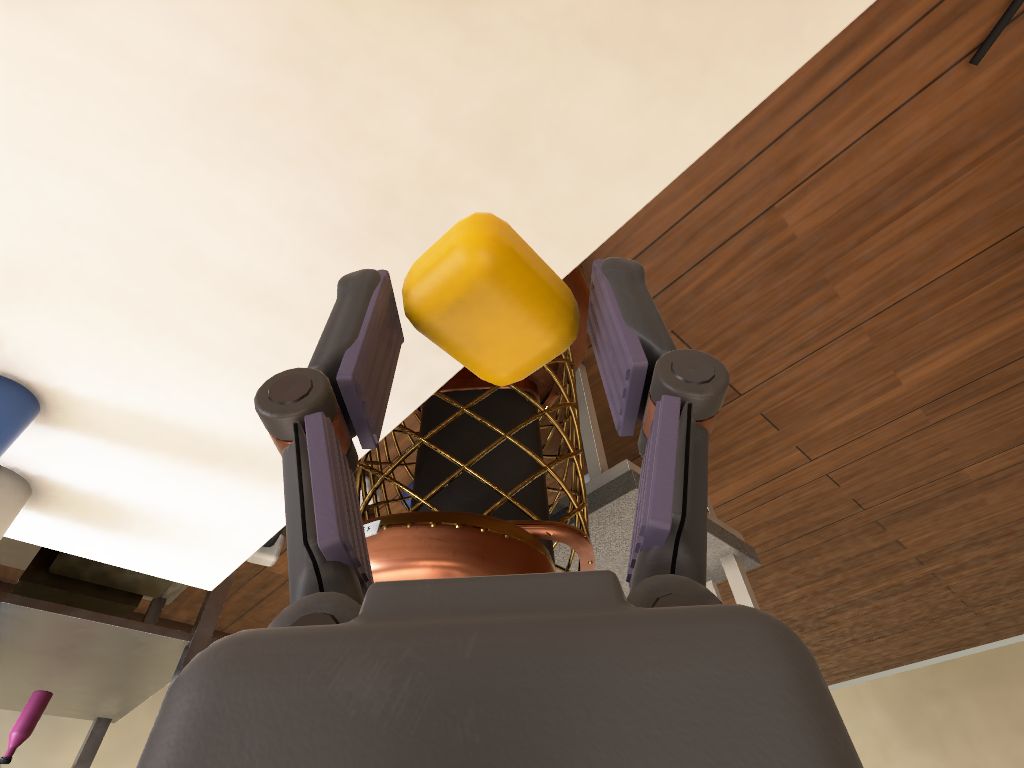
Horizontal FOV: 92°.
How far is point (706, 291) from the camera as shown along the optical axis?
1.311m

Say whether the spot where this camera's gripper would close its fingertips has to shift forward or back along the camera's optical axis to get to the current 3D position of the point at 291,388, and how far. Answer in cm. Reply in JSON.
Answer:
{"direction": "back", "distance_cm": 3.5}

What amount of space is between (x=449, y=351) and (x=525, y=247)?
34 millimetres

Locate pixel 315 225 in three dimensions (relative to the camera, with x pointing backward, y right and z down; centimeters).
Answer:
(-35.0, -13.8, -11.1)

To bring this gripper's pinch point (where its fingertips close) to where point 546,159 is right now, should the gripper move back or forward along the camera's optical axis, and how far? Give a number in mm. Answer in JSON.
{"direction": "forward", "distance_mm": 191}

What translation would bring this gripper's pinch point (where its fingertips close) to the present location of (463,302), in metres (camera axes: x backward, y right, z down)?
(0.013, -0.007, -0.004)

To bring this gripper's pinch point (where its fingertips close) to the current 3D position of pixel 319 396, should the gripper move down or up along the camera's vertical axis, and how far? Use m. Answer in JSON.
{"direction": "down", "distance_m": 0.018}

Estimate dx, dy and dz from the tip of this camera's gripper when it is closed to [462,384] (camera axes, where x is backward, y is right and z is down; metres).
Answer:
(-1.064, -0.114, 0.017)

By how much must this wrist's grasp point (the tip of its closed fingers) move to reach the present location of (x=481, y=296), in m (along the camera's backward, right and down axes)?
(0.014, -0.002, -0.005)

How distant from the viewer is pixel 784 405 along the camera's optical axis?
1.630 metres

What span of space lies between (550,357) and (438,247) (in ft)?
0.136

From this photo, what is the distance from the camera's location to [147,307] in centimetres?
39.0

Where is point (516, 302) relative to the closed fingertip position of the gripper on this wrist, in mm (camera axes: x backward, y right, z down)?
(12, 6, -4)

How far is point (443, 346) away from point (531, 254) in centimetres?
3.3

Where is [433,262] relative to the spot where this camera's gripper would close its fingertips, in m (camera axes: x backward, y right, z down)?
(0.013, -0.014, -0.014)

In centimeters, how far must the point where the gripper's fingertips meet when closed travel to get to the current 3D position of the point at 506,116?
22.8

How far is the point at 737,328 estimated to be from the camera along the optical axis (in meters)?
1.401

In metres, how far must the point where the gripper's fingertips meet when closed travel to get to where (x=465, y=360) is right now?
0.012

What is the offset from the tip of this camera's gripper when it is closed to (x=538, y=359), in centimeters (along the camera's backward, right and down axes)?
(-0.1, 1.2, 0.9)

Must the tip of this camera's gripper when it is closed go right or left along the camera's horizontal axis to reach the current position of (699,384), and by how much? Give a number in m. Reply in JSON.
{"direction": "right", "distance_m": 0.042}
